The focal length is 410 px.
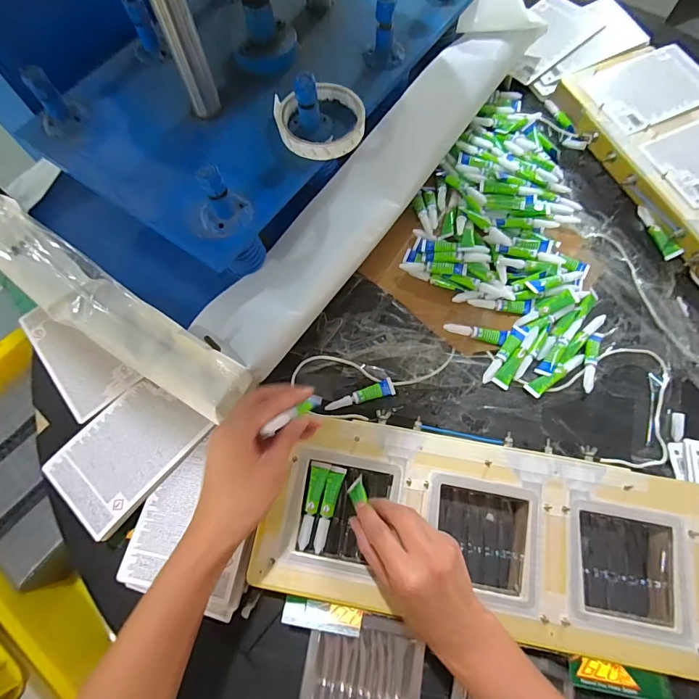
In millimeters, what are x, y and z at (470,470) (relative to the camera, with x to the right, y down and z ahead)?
(124, 124, 414)

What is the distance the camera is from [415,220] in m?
0.54

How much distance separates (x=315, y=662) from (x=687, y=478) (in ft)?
1.39

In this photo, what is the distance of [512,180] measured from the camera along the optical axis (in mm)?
548

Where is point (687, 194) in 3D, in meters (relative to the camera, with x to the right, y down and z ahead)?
(0.431, -0.197, 0.519)

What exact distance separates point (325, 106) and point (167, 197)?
19.0cm

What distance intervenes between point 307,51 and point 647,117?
1.525 ft

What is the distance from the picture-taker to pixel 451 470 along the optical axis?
414mm

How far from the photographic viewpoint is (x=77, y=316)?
1.433 feet

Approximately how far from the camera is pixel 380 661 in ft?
1.23

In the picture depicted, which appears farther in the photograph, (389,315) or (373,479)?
(389,315)

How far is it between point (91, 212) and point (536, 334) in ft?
1.79

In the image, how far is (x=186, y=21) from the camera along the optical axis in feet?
1.17

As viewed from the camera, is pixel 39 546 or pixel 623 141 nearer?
pixel 623 141

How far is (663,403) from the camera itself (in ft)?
1.52

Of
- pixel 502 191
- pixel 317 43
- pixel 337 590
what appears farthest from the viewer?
pixel 502 191

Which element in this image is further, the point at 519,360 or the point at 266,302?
the point at 519,360

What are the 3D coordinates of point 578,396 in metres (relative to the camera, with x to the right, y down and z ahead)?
(0.267, 0.055, 0.475)

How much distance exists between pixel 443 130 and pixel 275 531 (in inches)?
19.41

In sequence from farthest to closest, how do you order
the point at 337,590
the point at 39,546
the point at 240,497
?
the point at 39,546 → the point at 337,590 → the point at 240,497

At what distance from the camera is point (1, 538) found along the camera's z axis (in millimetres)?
632

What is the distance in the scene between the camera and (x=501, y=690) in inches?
11.72

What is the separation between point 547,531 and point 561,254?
32.9 centimetres
